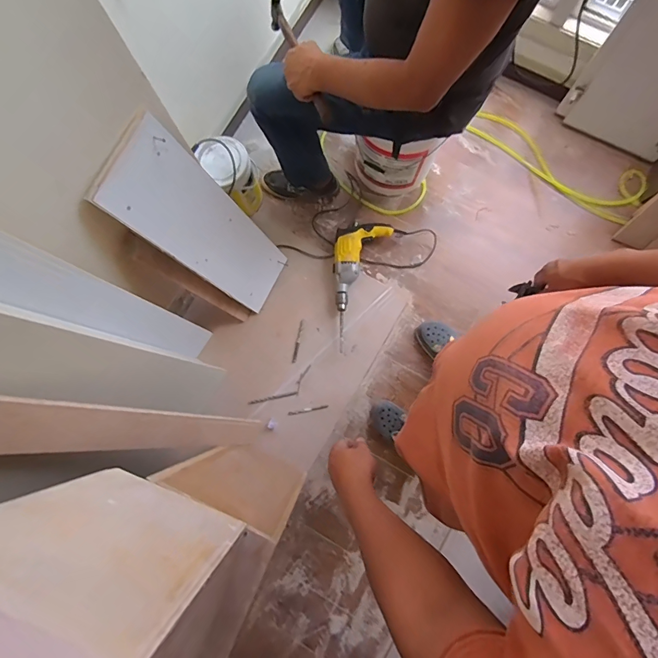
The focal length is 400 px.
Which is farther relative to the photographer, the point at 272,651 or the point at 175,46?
the point at 272,651

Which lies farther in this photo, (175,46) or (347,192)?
(347,192)

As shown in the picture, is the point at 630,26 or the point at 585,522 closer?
the point at 585,522

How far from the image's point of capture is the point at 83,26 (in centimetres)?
63.2

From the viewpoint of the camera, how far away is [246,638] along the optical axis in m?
1.242

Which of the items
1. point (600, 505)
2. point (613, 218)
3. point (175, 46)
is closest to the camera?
point (600, 505)

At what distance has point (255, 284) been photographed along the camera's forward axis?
1.247 metres

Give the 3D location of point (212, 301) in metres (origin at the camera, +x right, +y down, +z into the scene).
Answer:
(-0.340, -0.080, 1.170)

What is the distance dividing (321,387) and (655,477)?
1115mm

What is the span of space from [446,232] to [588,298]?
1.091m

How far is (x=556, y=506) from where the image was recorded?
22.6 cm

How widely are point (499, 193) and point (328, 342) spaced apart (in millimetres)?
785

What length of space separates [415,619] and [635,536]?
248 millimetres

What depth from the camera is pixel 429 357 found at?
1316 millimetres

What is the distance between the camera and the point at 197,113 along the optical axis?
1138 mm

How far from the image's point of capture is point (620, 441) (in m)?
0.234

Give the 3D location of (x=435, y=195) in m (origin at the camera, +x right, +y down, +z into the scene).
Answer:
(0.371, -0.463, 1.394)

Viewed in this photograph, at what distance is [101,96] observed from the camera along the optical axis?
71.7cm

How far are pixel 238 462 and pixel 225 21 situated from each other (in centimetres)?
117.6

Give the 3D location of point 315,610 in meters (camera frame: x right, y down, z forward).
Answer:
(-0.041, 0.870, 1.240)

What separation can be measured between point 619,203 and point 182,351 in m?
1.520

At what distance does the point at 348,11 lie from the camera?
47.13 inches

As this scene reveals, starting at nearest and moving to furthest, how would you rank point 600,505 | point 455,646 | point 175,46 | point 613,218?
point 600,505
point 455,646
point 175,46
point 613,218
